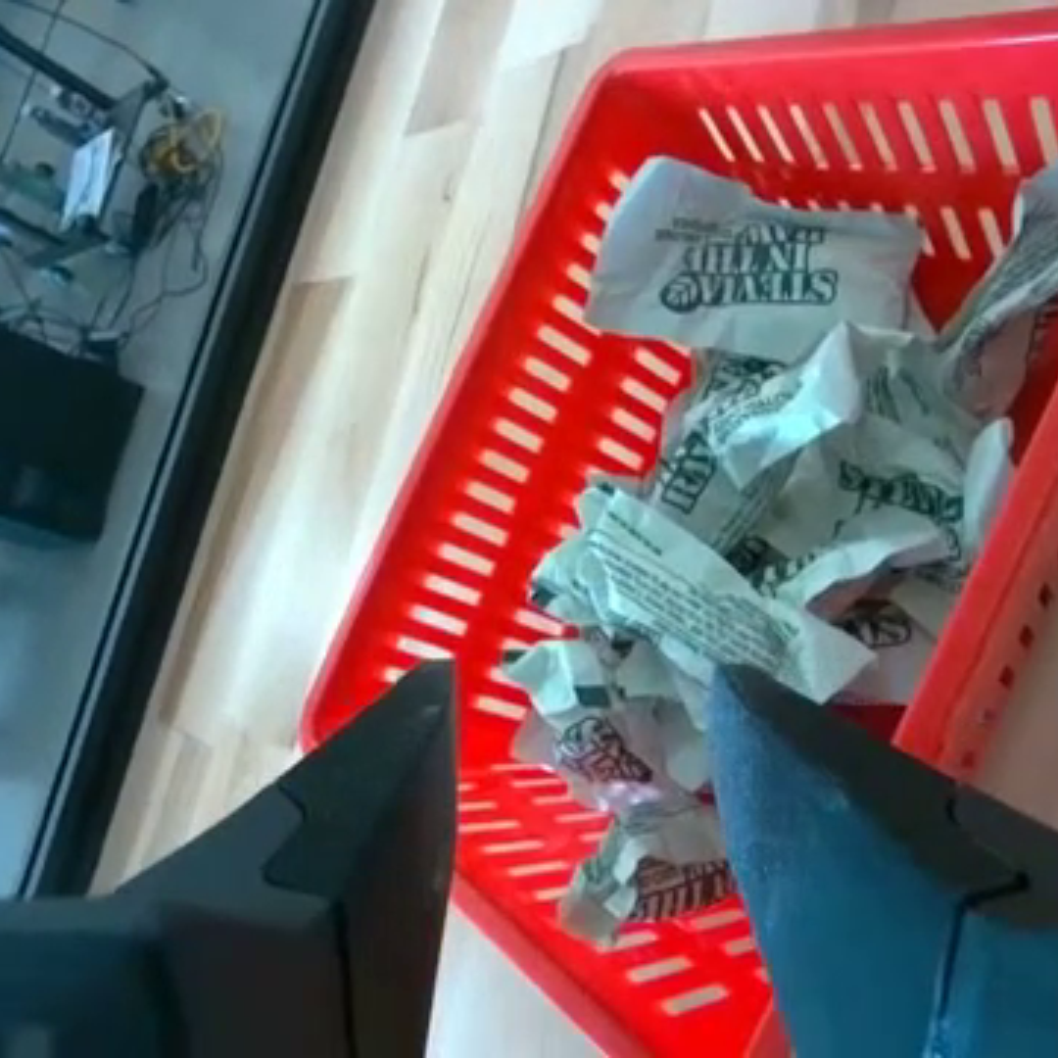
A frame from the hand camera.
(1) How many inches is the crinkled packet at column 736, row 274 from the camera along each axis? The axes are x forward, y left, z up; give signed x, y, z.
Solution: (7.1, -1.8, 2.0)
